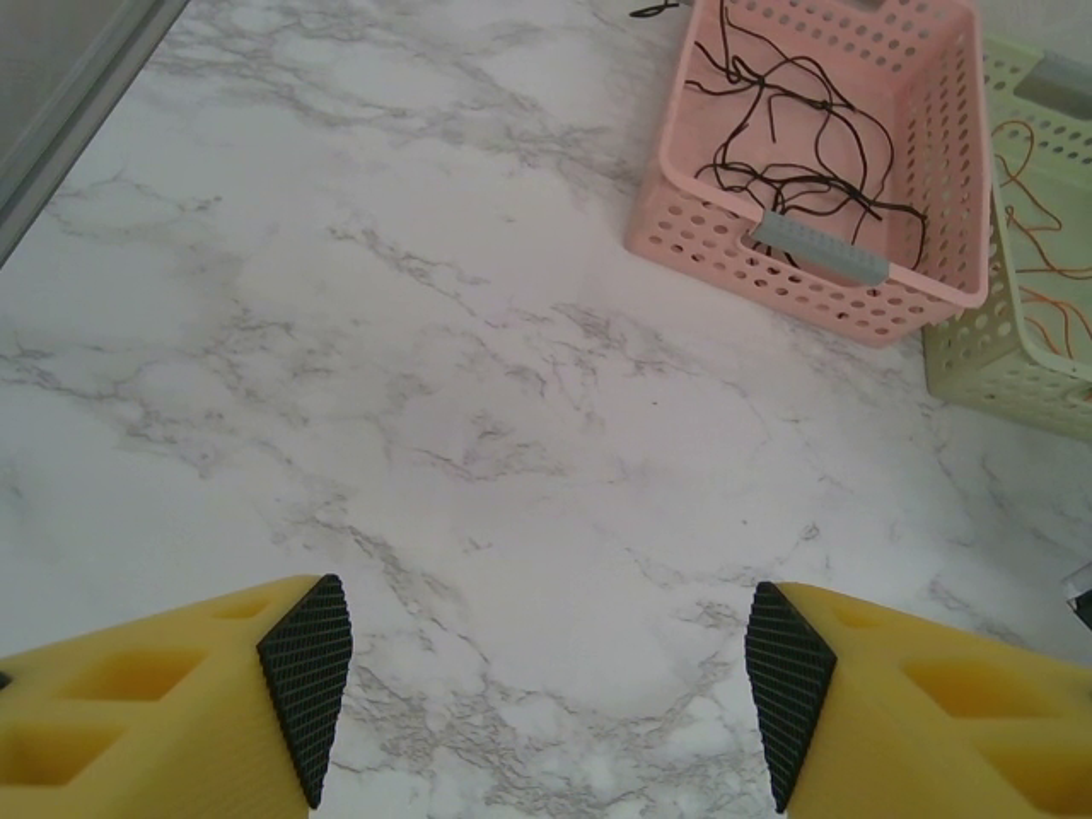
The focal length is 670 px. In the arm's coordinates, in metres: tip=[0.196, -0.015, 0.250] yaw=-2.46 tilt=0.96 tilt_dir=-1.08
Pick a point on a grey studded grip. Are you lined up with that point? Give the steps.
Grey studded grip: pixel (797, 239)
Spot straight below the gripper: (419, 676)
Gap right in the image ≈ 0.179 m
Gap up in the image ≈ 0.224 m
Image right, in the arm's axes = (cos(yaw), sin(yaw)) = (cos(-2.46), sin(-2.46)) = (-0.777, -0.630)
Image up, in the arm's axes = (-sin(yaw), cos(yaw)) = (0.630, -0.777)
Move = gap right * image right + gap up * image up = 0.179 * (-0.777, -0.630) + 0.224 * (0.630, -0.777) = (0.002, -0.287) m
New position = tip + move = (0.196, -0.015) + (0.002, -0.287) = (0.198, -0.302) m
Length of the move = sqrt(0.002^2 + (-0.287)^2) = 0.287 m
Lined up (within 0.02 m)? 0.287 >= 0.02, so no
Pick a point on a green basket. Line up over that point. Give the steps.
Green basket: pixel (992, 362)
Spot straight below the gripper: (419, 676)
Gap right in the image ≈ 0.319 m
Gap up in the image ≈ 0.179 m
Image right, in the arm's axes = (cos(yaw), sin(yaw)) = (cos(-2.46), sin(-2.46)) = (-0.777, -0.630)
Image up, in the arm's axes = (-sin(yaw), cos(yaw)) = (0.630, -0.777)
Move = gap right * image right + gap up * image up = 0.319 * (-0.777, -0.630) + 0.179 * (0.630, -0.777) = (-0.135, -0.340) m
New position = tip + move = (0.196, -0.015) + (-0.135, -0.340) = (0.061, -0.355) m
Length of the move = sqrt((-0.135)^2 + (-0.340)^2) = 0.366 m
Lined up before the move (within 0.02 m)? 0.366 >= 0.02, so no
